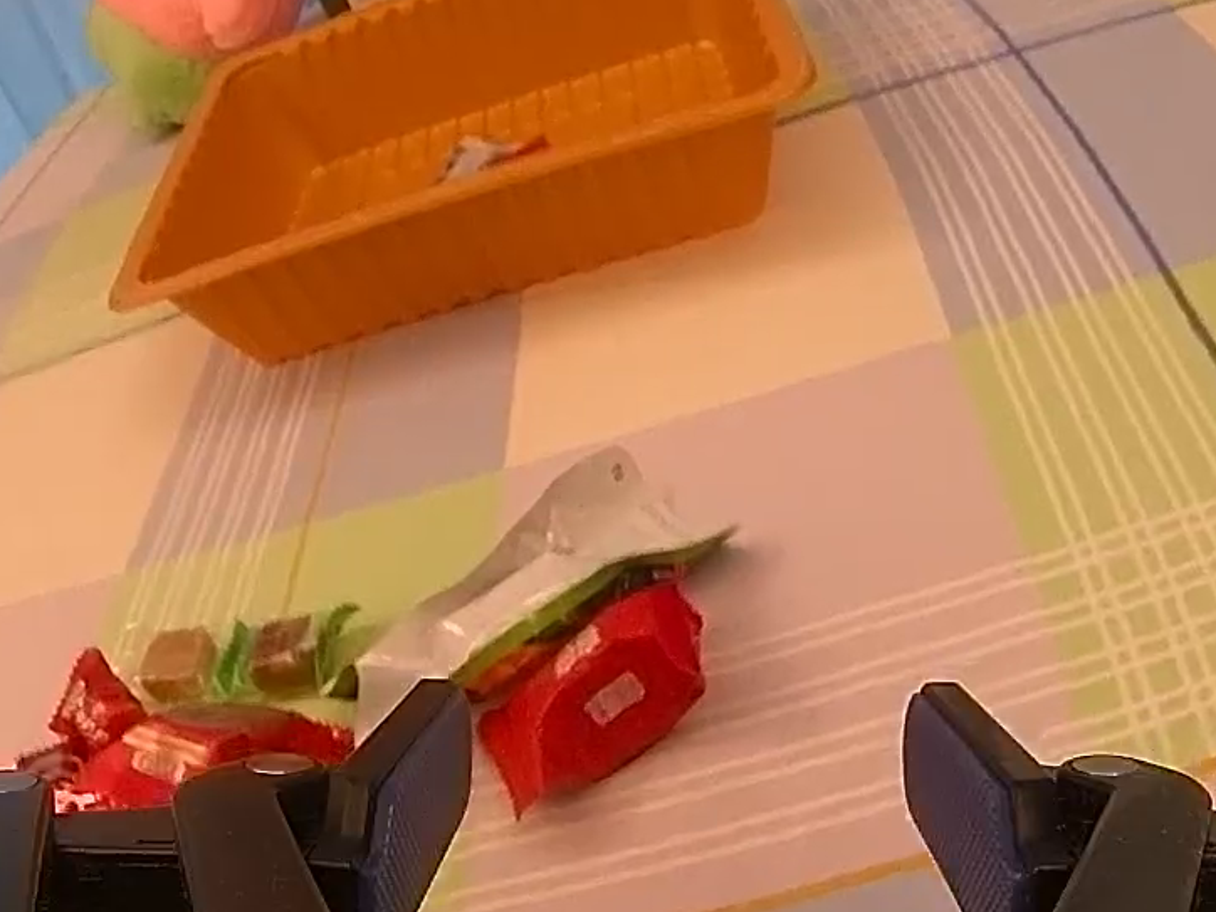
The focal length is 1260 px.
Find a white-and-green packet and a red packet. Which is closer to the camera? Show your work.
White-and-green packet: at (550, 575), depth ≈ 32.5 cm
Red packet: at (600, 709), depth ≈ 28.4 cm
Comparison: 28.4 < 32.5
Closer: red packet
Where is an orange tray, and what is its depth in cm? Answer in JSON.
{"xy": [289, 298], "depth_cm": 45.7}
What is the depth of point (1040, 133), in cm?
46.3
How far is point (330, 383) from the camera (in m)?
0.470
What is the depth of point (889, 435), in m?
0.360
